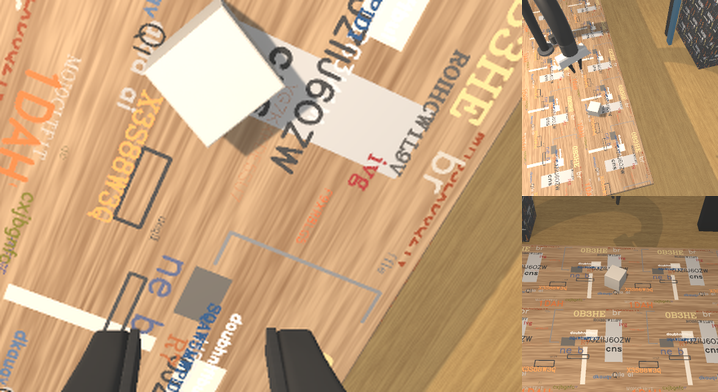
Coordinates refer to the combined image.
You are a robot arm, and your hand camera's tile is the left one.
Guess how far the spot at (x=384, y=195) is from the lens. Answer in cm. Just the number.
42.0
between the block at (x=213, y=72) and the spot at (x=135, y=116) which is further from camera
spot at (x=135, y=116)
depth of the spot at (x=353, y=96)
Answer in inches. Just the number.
15.6
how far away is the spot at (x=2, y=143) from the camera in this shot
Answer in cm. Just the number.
38.9
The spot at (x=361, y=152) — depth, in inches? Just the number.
16.1
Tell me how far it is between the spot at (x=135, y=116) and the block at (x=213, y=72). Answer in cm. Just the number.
7.3
